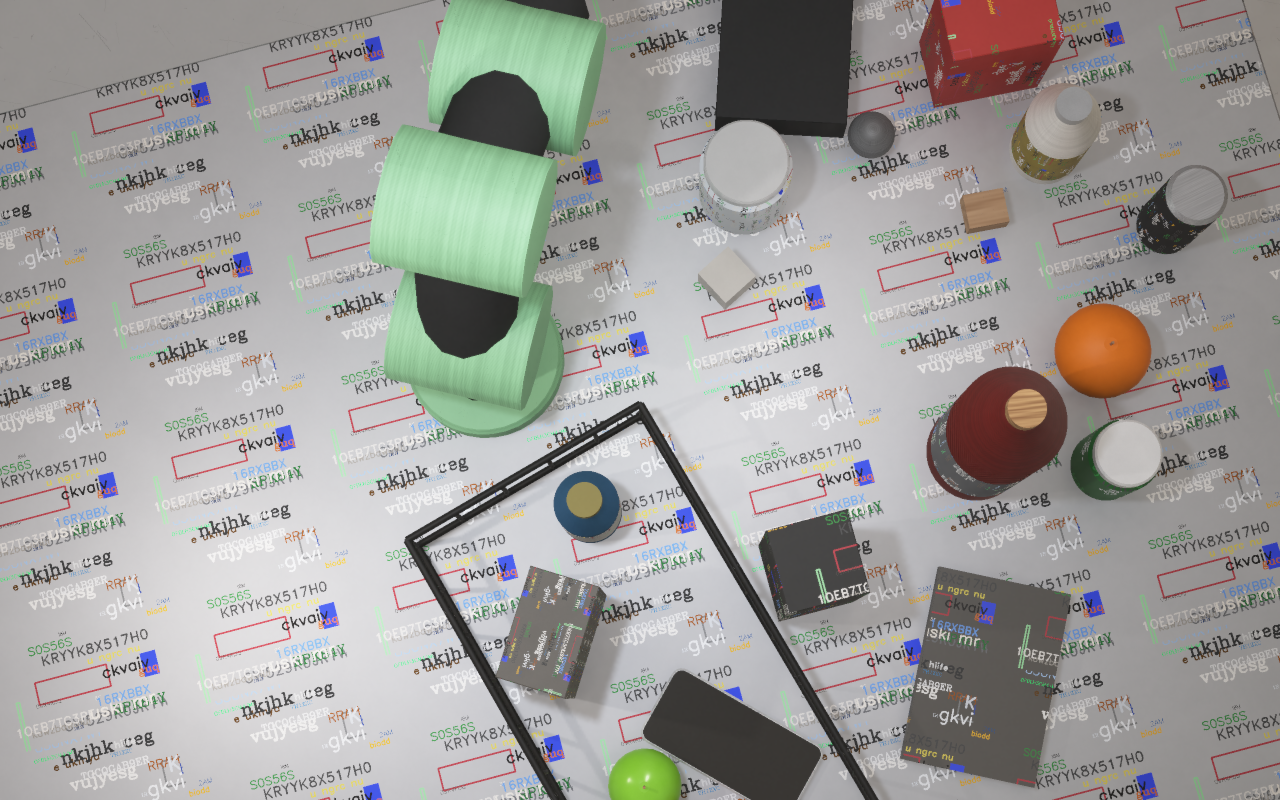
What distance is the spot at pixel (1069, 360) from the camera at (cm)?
195
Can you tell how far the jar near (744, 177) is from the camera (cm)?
192
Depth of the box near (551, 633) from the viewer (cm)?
183
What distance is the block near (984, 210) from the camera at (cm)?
201
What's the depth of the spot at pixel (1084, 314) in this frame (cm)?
196
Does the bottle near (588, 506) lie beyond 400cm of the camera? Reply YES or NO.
NO
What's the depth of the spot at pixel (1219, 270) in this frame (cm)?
202
